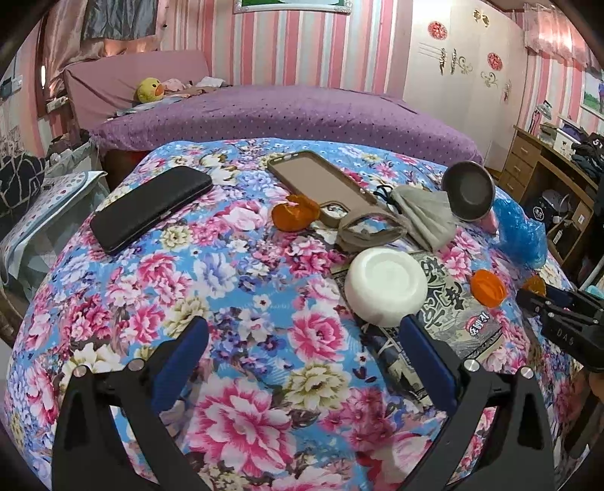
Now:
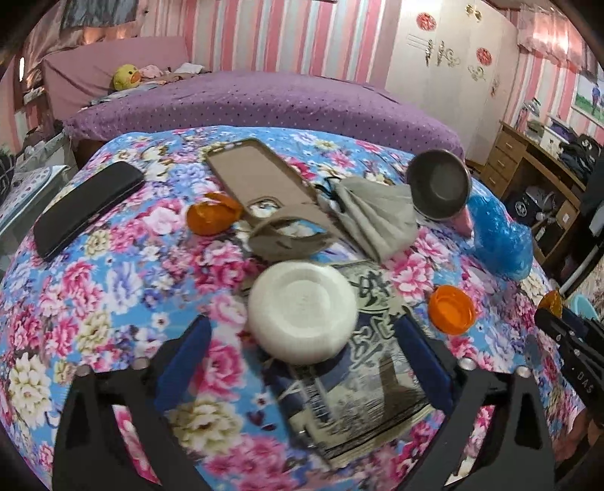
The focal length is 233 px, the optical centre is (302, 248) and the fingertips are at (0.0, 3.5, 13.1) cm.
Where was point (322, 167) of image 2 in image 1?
[372, 177]
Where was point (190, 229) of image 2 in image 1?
[274, 226]
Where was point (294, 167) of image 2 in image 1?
[350, 176]
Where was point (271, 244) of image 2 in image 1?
[351, 237]
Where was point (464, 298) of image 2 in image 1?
[496, 280]
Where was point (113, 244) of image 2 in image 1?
[195, 238]
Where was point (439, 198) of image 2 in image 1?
[467, 203]
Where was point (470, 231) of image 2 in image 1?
[495, 230]
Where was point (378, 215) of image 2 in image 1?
[427, 215]
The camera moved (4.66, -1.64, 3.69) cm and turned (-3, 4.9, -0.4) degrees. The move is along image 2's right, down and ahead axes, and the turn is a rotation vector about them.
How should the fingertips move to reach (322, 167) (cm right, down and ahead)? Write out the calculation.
In image 1: (372, 177)
Lens distortion: too large to triangulate
Depth by eye ≈ 26.2 cm
Right of the camera ≈ 2.3 cm
Down from the camera ≈ -9.5 cm
Offset = (right, down, depth) − fingertips = (2.3, -9.5, 26.2) − (0.0, 3.5, 13.1) = (2.3, -13.0, 13.1) cm
Between the fingers? no
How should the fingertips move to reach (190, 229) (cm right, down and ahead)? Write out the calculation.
In image 1: (274, 226)
Lens distortion: too large to triangulate
Depth by eye ≈ 16.8 cm
Right of the camera ≈ -8.8 cm
Down from the camera ≈ -1.4 cm
Offset = (right, down, depth) − fingertips = (-8.8, -1.4, 16.8) − (0.0, 3.5, 13.1) = (-8.8, -4.9, 3.7) cm
Between the fingers? no
